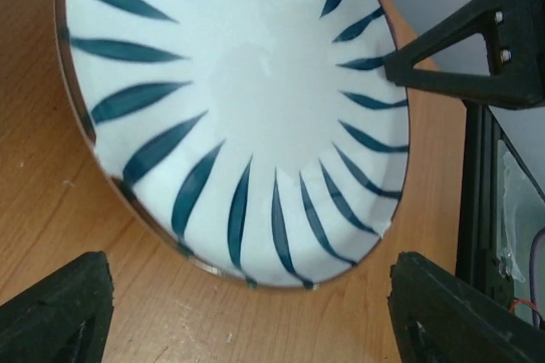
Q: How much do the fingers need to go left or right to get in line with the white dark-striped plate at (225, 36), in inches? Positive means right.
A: -0.5
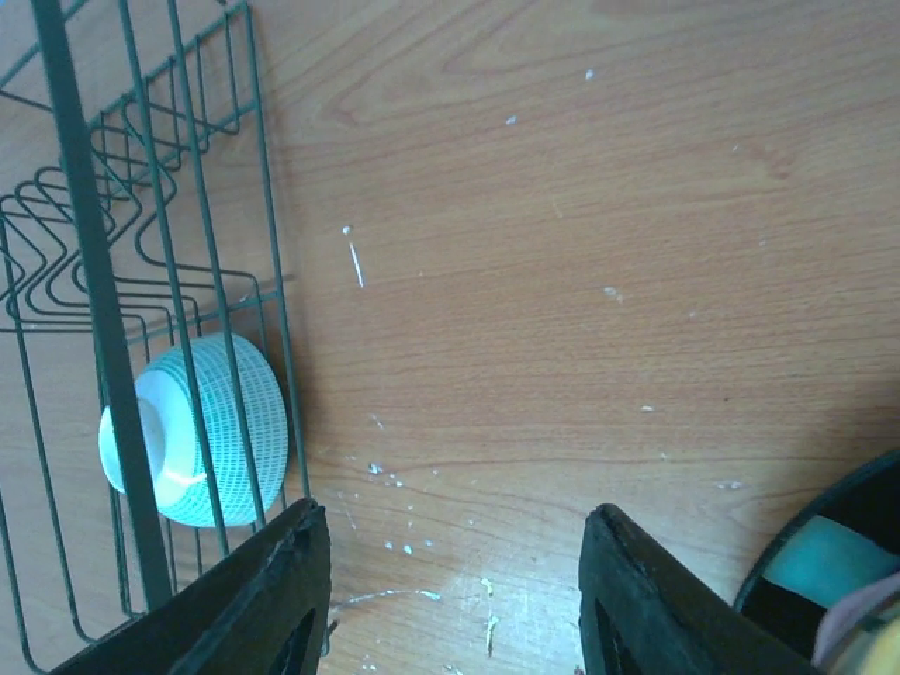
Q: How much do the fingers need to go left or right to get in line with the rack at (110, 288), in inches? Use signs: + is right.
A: -5.0
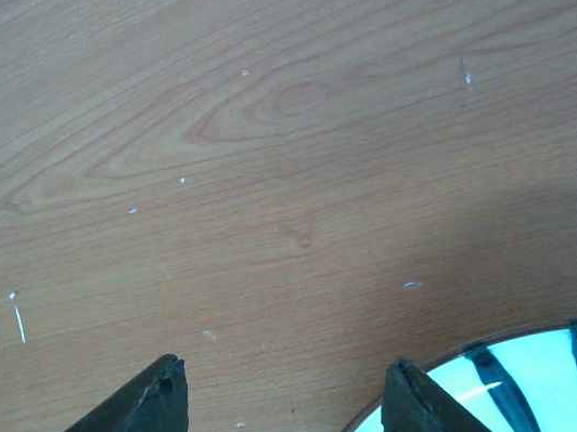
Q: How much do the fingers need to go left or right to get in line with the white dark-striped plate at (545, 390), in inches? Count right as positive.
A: 3.0
